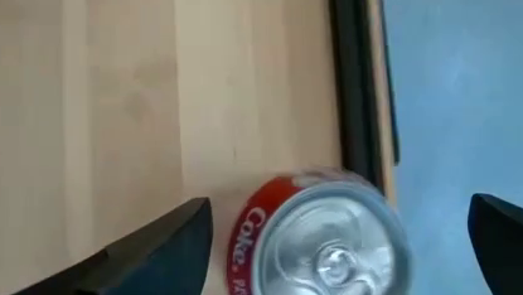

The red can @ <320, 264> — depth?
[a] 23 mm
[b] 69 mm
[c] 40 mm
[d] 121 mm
d
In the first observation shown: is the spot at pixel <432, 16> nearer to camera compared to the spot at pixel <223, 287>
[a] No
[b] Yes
a
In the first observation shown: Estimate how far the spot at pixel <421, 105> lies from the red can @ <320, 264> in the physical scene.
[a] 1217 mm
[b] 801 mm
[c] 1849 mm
a
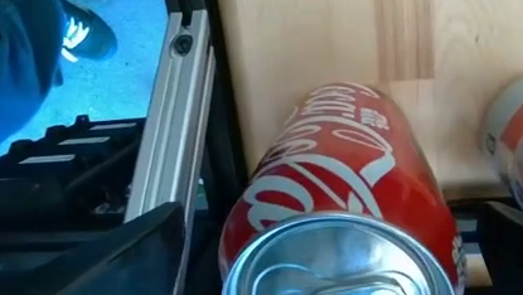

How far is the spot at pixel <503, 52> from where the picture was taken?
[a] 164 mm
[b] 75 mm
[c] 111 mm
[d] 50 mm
a
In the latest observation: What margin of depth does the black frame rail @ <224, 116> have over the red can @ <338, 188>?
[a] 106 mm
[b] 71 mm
a
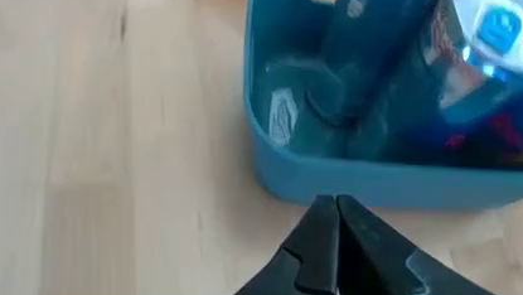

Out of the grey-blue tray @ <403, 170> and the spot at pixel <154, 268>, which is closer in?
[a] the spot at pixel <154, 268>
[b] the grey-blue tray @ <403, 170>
b
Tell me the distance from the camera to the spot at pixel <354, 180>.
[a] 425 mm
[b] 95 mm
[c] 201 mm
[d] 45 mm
c
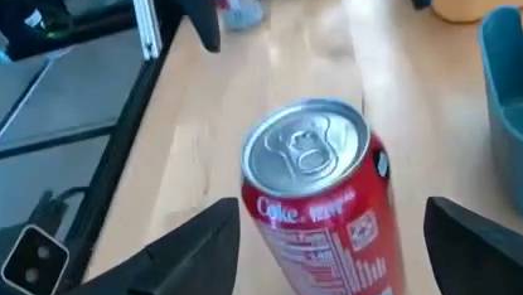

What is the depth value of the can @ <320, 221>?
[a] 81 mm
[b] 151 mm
b
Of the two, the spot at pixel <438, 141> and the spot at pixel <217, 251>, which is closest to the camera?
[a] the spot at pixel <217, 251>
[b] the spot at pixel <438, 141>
a
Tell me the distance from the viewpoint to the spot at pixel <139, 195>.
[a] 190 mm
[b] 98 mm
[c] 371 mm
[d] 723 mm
c
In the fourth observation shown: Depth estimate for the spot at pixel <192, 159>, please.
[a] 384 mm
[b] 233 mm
a
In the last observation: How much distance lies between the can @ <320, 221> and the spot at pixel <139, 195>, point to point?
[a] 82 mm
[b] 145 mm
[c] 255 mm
c
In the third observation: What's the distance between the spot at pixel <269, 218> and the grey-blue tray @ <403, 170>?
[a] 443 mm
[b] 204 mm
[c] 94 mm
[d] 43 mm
c
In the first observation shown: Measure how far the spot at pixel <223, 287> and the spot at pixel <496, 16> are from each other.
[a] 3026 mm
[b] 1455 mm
b
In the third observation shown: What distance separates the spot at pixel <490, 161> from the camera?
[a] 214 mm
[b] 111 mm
a
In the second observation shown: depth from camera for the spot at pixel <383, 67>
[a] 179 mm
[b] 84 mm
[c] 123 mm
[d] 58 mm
a
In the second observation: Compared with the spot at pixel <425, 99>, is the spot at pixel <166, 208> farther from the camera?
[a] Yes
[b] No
b
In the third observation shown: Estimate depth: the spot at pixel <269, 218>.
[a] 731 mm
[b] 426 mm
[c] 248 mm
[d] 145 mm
c
